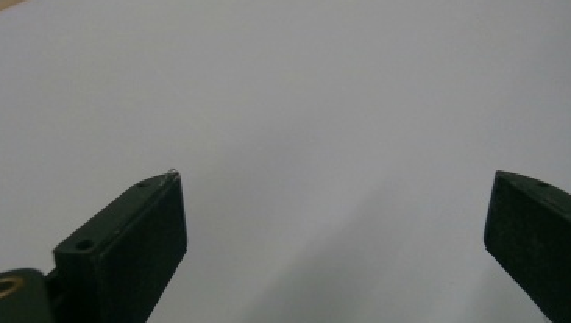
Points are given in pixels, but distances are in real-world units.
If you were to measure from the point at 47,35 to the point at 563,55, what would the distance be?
39.2 cm

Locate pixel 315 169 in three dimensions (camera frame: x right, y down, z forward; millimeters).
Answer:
(16, 4, 179)

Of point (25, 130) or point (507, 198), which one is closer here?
point (507, 198)

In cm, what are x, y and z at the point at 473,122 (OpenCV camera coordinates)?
(10.5, -2.2, 18.5)

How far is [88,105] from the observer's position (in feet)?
0.768

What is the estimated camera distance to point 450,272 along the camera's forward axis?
0.456ft

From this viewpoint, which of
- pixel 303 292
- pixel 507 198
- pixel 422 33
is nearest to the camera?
pixel 507 198

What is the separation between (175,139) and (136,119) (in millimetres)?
36

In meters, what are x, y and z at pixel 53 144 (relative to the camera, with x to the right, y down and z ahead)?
(-0.144, -0.011, 0.215)

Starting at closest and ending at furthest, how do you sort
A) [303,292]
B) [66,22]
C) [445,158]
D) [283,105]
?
[303,292] → [445,158] → [283,105] → [66,22]

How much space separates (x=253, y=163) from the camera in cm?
18.7

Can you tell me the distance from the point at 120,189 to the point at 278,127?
94 mm

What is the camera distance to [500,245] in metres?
0.088

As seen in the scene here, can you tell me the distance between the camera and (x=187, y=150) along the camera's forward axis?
19.8 cm

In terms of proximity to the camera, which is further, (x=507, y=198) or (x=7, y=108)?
(x=7, y=108)

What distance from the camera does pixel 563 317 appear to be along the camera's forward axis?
0.228 feet

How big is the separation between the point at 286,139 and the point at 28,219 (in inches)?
5.65

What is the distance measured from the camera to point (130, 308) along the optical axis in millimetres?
71

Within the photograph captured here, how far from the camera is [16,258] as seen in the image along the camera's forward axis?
169 mm

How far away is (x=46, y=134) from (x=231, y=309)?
6.77 inches

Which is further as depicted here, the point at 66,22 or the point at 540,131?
the point at 66,22

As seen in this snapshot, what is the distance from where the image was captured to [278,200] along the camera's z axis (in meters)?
0.171

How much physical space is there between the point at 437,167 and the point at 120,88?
8.35 inches
